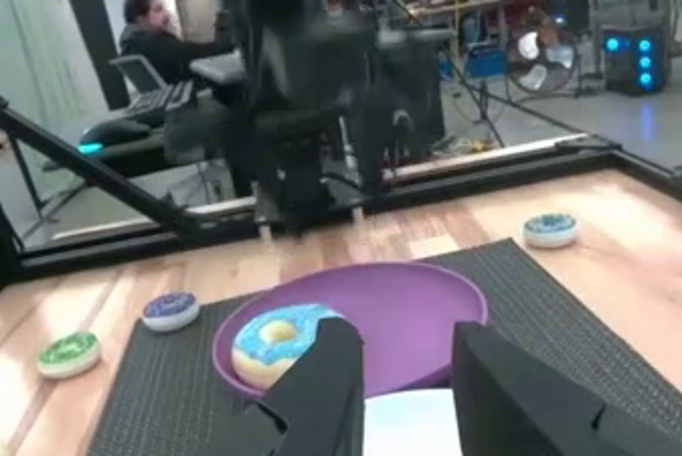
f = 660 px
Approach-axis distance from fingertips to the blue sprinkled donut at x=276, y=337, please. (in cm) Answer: 30.8 centimetres
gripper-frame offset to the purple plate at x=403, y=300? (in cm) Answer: 3.6 centimetres to the right; 17.7 centimetres down; 38.4 centimetres forward
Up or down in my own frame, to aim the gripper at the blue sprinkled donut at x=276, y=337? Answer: down
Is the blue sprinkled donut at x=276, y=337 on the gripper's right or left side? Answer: left
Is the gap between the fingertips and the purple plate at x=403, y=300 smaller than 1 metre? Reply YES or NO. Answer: YES
